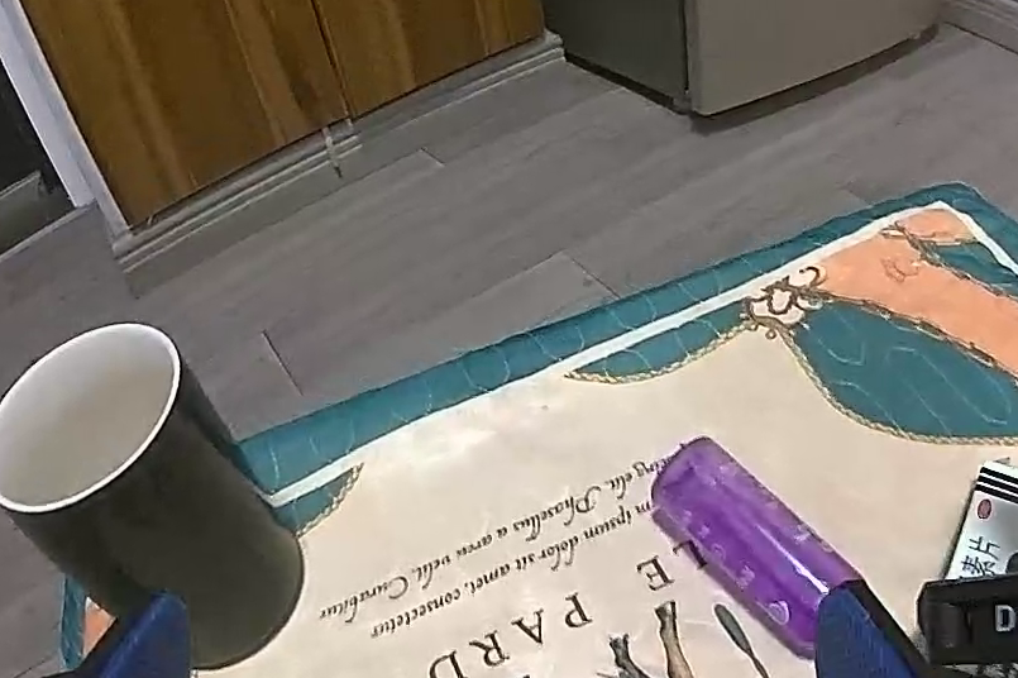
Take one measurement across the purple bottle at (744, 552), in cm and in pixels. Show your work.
Physical size ~ 3.4 cm
Endpoints: (719, 580), (787, 508)
Size in pixels = sqrt((787 - 719)**2 + (580 - 508)**2) = 99 px
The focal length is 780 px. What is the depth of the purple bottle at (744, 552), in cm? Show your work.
Depth = focal length * physical size / size in pixels = 780 * 3.4 / 99 = 26.8 cm
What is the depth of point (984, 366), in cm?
31.1
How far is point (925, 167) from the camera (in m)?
0.805
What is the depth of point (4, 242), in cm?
108.5
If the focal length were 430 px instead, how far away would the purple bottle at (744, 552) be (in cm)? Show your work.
Depth = focal length * physical size / size in pixels = 430 * 3.4 / 99 = 14.8 cm
